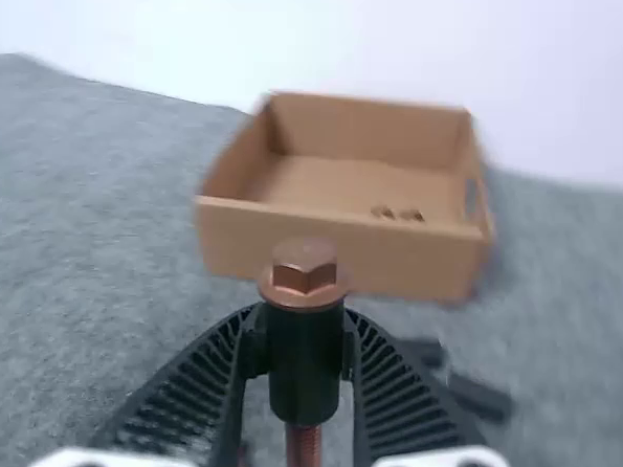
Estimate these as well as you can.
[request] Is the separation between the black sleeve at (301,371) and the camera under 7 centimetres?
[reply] no
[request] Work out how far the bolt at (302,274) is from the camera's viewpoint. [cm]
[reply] 10.9 centimetres
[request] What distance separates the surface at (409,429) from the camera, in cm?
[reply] 8.4 centimetres
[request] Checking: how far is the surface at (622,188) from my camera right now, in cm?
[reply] 44.4 centimetres
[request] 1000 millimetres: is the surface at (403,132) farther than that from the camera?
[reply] no
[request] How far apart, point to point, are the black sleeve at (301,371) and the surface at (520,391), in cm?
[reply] 21.1 centimetres
